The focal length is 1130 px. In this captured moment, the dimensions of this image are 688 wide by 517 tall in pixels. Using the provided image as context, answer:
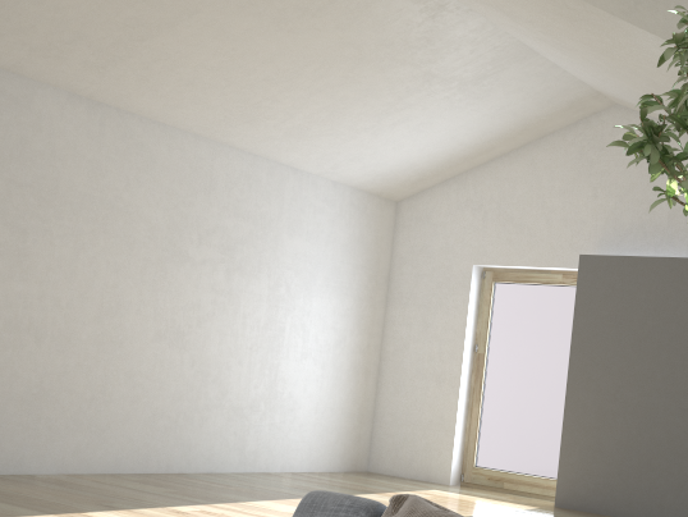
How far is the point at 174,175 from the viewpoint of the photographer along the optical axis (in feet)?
30.3

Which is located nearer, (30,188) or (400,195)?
(30,188)

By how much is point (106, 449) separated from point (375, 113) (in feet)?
11.5

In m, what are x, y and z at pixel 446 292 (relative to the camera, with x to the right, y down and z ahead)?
(1.02, 0.34, 11.18)

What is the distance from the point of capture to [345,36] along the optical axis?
8362 millimetres

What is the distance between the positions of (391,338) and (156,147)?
353cm

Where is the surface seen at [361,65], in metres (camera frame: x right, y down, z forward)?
(0.14, -1.48, 8.82)

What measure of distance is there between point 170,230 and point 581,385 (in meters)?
3.76

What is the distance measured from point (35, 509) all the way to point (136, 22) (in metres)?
3.25

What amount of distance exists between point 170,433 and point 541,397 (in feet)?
11.6

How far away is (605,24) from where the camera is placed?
630 centimetres

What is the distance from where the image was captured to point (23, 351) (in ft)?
26.7

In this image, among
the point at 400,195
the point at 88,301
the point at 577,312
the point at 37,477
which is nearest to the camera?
the point at 37,477

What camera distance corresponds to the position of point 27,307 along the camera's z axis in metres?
8.15

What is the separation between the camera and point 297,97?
913 cm

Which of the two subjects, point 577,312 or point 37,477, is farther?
point 577,312

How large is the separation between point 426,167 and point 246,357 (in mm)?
2604

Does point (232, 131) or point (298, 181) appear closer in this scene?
point (232, 131)

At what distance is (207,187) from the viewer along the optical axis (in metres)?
9.54

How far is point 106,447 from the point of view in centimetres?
874

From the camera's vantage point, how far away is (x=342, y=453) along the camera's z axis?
11.1 meters

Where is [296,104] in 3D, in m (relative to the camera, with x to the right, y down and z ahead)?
(-0.38, -1.23, 9.23)

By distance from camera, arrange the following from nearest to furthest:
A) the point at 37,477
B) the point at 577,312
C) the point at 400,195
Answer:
the point at 37,477
the point at 577,312
the point at 400,195
